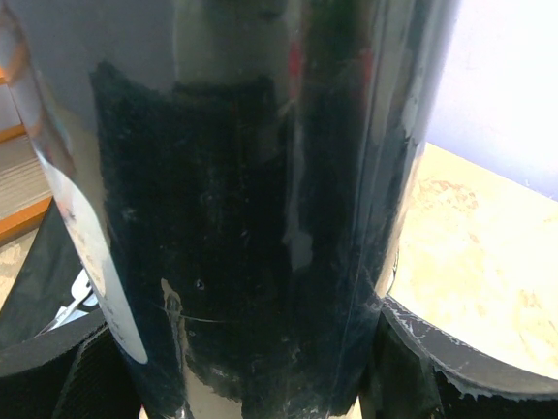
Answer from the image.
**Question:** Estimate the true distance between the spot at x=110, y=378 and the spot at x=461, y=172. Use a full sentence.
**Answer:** The distance from the spot at x=110, y=378 to the spot at x=461, y=172 is 627 millimetres.

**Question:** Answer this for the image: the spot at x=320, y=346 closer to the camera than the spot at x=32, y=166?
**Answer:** Yes.

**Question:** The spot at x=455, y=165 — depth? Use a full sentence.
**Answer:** The camera is separated from the spot at x=455, y=165 by 642 millimetres.

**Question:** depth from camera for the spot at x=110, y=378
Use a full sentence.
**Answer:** From the lens, the spot at x=110, y=378 is about 101 millimetres away.

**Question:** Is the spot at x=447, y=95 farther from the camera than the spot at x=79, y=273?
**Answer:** Yes.

